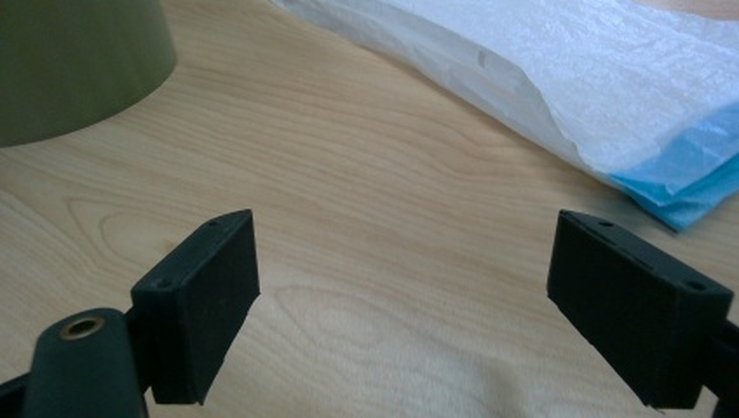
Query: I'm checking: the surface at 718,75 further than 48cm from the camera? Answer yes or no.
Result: no
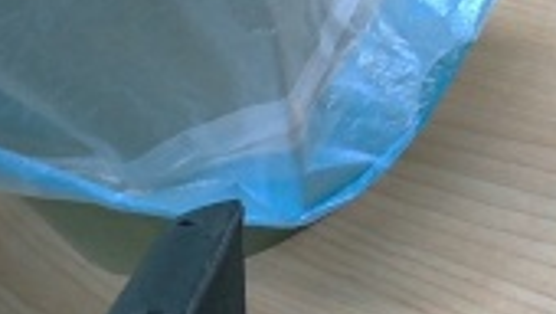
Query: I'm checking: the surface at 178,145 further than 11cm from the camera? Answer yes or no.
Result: yes
